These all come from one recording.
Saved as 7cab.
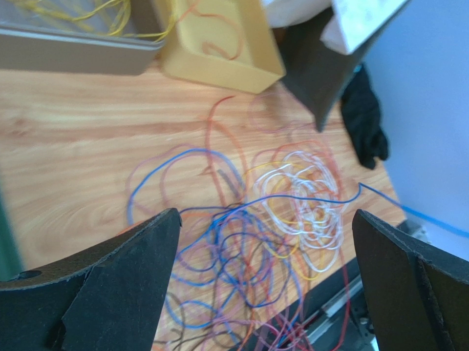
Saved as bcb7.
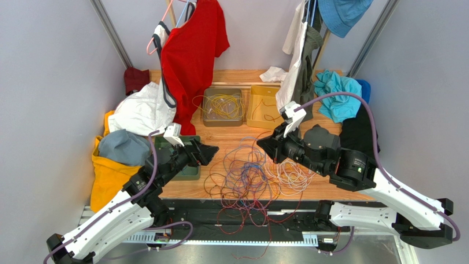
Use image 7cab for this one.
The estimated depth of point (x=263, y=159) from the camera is 48.5 cm.
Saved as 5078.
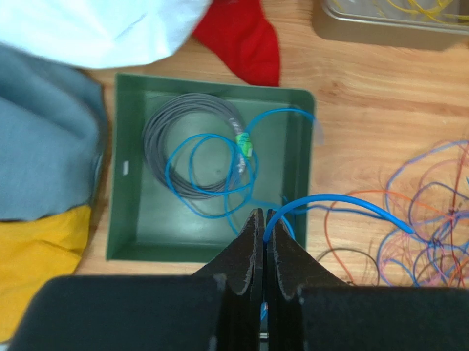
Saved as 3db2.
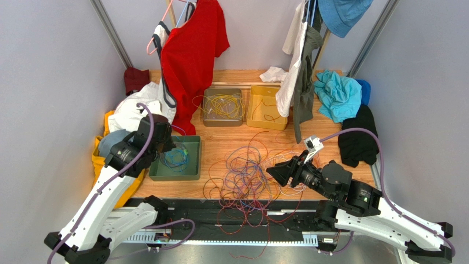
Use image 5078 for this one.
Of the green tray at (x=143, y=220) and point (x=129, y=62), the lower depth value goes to point (x=129, y=62).
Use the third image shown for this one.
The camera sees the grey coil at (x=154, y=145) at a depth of 36.7 cm.
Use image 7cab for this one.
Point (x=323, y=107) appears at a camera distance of 48.1 cm.
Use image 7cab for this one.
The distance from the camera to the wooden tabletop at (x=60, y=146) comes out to 32.0 cm.
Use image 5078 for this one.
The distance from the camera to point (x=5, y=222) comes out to 30.5 cm.
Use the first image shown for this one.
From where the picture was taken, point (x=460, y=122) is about 64.7 cm away.
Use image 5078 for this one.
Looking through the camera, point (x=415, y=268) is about 37.3 cm away.
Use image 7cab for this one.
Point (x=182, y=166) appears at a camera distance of 39.4 cm.
